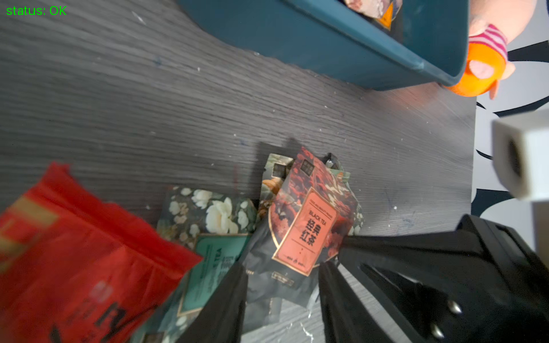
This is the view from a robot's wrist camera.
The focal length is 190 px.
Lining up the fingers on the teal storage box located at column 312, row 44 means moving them 0.017m to the right and 0.096m up.
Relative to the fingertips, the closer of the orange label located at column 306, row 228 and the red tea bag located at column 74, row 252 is the orange label.
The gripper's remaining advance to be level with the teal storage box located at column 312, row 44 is 0.052m.
